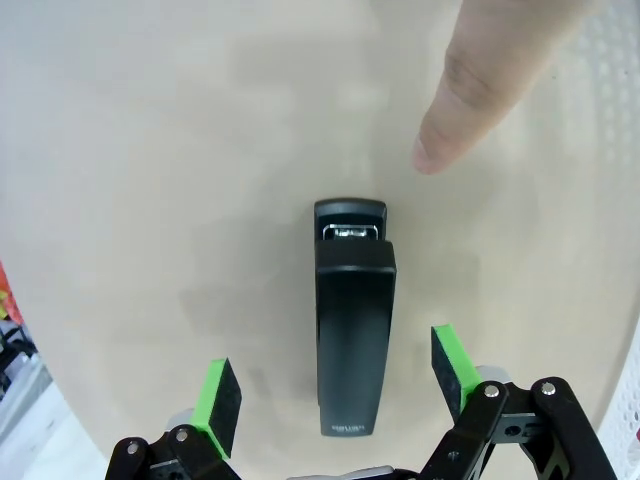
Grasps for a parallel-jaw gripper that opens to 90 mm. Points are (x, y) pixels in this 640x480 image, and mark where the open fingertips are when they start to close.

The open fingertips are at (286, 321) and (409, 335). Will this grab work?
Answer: Yes

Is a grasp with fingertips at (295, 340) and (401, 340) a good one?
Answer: Yes

